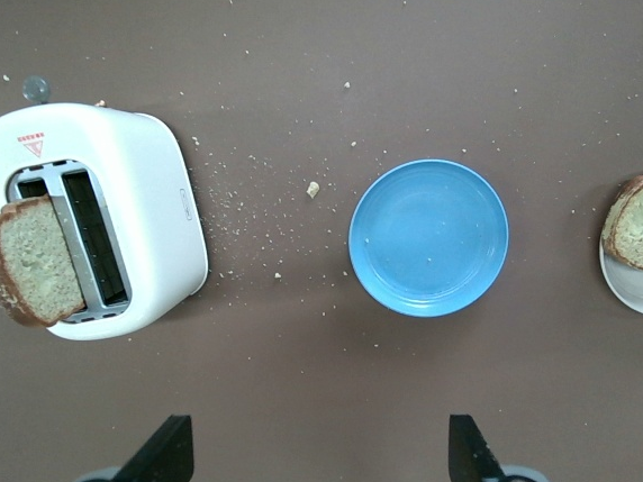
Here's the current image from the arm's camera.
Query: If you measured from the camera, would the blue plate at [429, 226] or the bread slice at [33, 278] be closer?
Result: The bread slice sits closer.
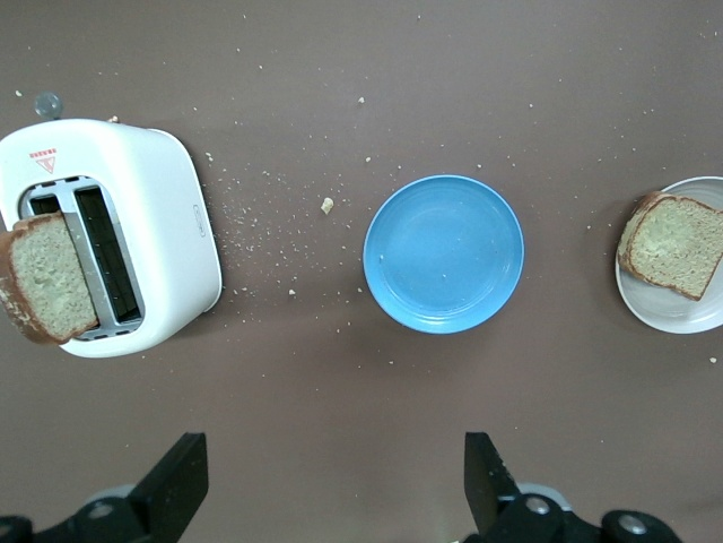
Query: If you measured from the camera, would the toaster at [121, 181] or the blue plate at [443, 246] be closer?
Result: The toaster sits closer.
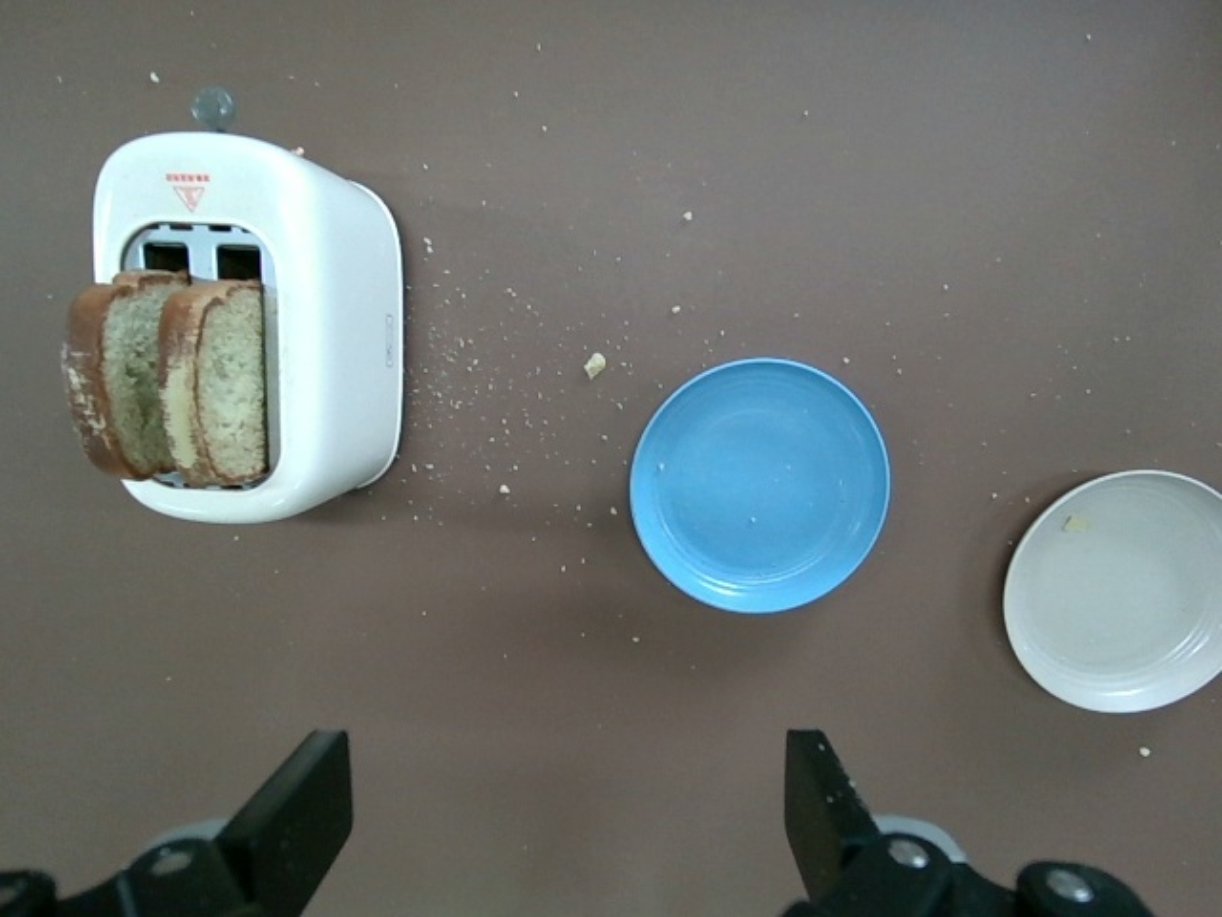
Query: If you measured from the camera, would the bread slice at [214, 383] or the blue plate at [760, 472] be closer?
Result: The bread slice sits closer.
